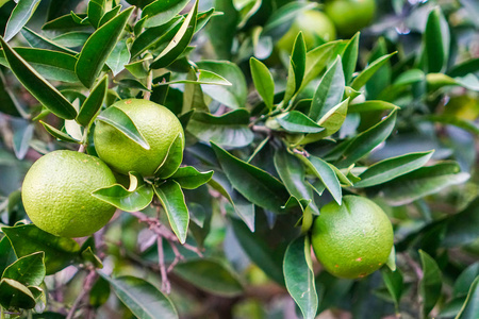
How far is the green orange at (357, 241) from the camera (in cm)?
83.8
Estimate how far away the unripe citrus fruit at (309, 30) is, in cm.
101.0
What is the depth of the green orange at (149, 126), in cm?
79.1
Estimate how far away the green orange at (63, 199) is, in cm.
78.0
